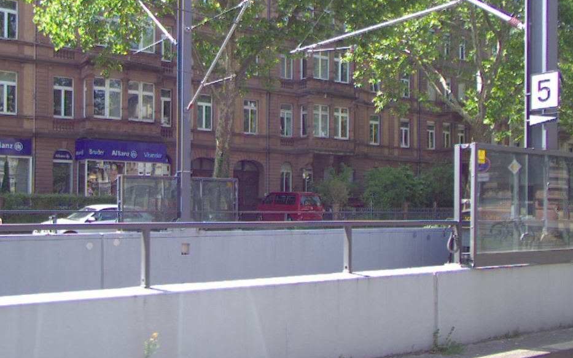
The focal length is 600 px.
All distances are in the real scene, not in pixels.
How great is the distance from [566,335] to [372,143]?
4086cm

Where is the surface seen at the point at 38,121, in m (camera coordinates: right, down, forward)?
(-13.04, -2.93, 30.27)

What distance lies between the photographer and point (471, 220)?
20.9 feet

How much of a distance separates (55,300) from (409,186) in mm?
32341

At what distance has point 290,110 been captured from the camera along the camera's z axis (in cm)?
4186

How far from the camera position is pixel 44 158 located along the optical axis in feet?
99.8

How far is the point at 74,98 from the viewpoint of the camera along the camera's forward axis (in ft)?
104

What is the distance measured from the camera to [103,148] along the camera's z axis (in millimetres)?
31142

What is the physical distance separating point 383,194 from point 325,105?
7.56 m

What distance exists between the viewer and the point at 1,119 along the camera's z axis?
29.2 meters

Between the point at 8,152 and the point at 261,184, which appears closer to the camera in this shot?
the point at 8,152

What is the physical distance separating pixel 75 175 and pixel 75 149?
1.44 m

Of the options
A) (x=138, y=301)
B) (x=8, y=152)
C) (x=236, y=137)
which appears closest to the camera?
(x=138, y=301)

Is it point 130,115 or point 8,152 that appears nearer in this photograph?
point 8,152

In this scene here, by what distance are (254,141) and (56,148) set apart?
13.5m

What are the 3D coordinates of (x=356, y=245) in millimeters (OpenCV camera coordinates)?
(1824, 1727, 16914)

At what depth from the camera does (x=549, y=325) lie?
7212 millimetres

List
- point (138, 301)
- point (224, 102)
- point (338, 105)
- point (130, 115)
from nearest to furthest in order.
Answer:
point (138, 301) < point (224, 102) < point (130, 115) < point (338, 105)

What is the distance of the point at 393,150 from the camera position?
160 feet

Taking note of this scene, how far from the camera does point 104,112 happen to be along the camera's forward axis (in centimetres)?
3164

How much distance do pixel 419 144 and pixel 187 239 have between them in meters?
39.2

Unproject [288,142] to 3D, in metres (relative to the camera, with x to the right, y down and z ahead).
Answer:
(0.05, -2.37, 41.63)

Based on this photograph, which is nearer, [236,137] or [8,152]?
[8,152]
